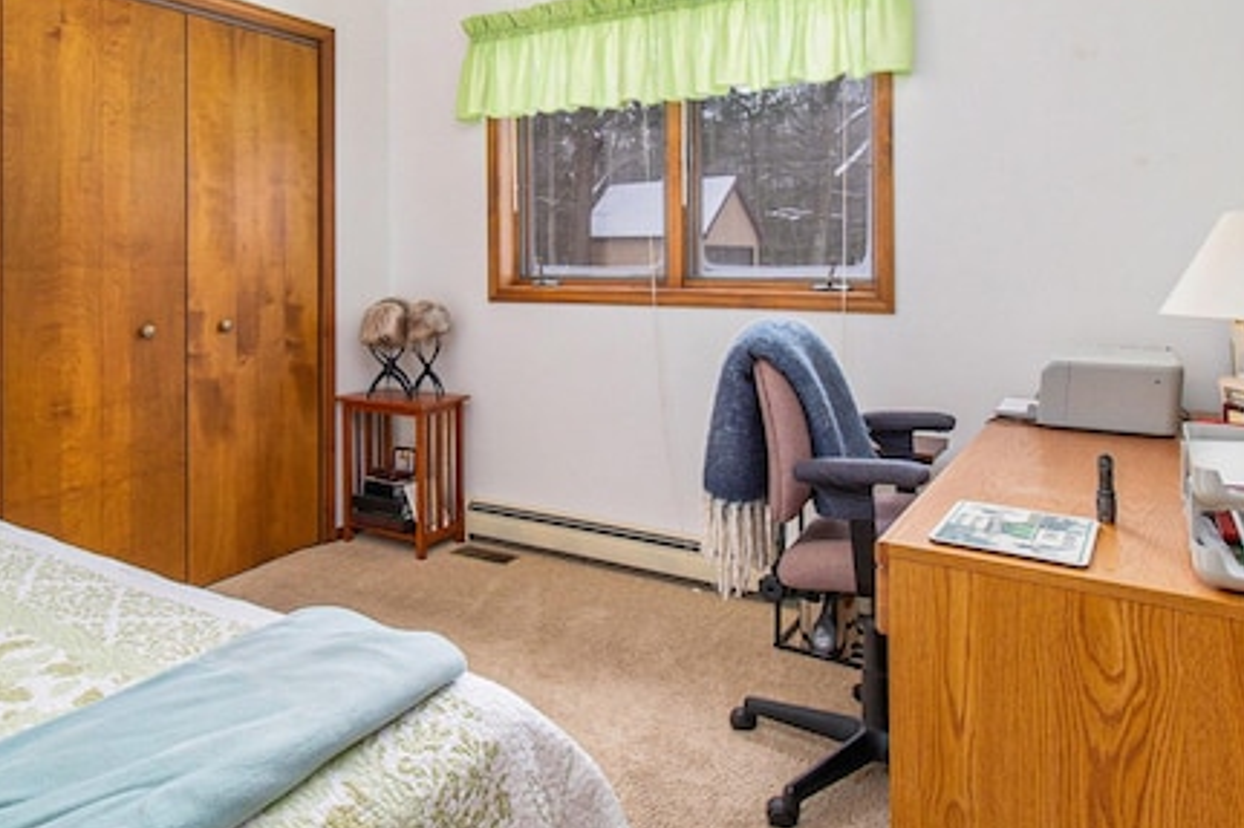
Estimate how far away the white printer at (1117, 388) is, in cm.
205.9
